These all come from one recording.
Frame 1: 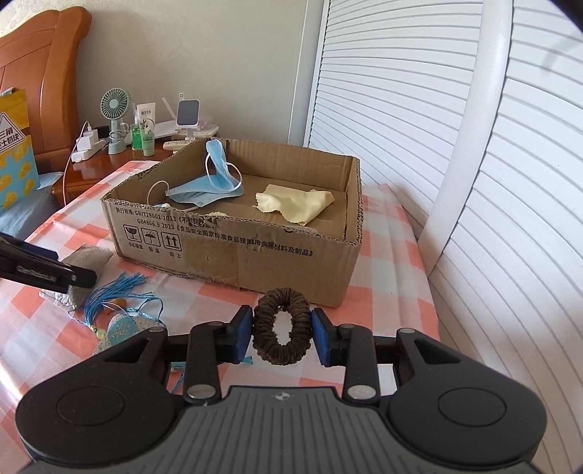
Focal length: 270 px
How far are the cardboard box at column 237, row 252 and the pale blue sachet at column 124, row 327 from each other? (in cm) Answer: 11.6 centimeters.
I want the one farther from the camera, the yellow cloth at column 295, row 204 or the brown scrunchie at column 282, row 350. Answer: The yellow cloth.
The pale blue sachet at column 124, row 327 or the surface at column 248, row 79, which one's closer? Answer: The pale blue sachet at column 124, row 327.
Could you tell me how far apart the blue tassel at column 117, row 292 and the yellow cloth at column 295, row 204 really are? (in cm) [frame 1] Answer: 24.3 centimeters.
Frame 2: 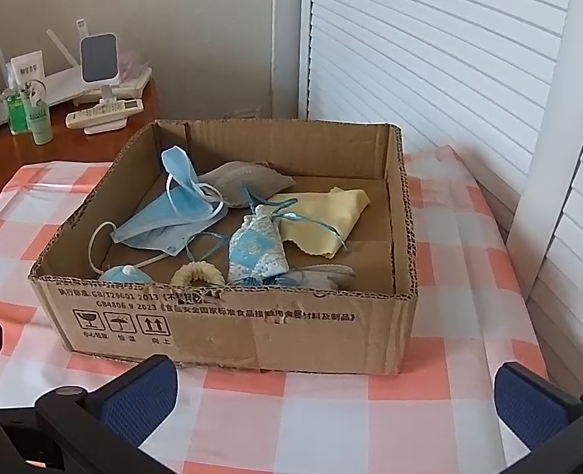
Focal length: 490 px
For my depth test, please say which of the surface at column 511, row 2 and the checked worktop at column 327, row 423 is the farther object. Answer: The surface at column 511, row 2.
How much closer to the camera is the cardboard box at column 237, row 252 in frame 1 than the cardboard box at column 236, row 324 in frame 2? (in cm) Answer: 7.3 centimeters.
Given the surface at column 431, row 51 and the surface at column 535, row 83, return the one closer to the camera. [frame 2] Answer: The surface at column 535, row 83.
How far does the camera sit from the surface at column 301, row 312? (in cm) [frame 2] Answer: 29.0 centimeters.
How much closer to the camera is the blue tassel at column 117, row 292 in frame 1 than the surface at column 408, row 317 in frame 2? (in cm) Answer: 4.9 centimeters.
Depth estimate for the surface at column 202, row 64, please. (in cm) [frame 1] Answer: 77.6 centimeters.
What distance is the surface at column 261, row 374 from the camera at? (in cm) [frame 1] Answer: 19.3 centimeters.
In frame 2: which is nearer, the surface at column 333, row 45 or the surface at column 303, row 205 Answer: The surface at column 303, row 205.
